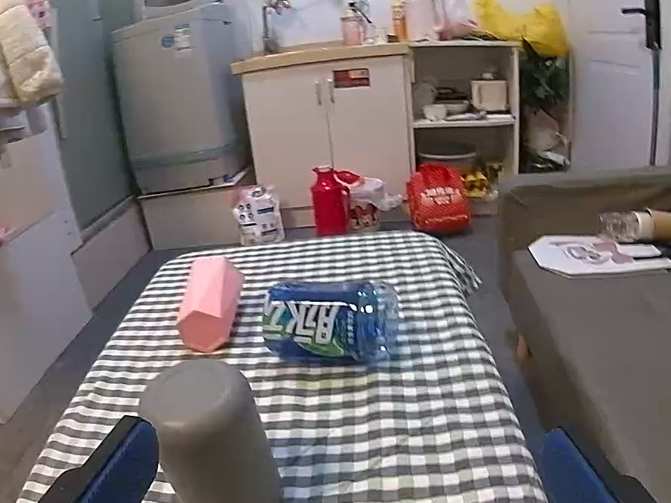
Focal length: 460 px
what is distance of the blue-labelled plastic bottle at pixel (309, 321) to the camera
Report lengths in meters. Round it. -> Estimated at 0.39 m.
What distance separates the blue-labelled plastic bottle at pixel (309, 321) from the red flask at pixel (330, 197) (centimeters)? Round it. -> approx 134 cm
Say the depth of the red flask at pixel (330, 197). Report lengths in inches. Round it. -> Its depth is about 66 in.
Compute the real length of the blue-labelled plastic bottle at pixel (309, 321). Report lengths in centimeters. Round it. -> Somewhere around 12 cm.
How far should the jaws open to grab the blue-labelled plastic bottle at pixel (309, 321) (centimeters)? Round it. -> Somewhere near 7 cm.
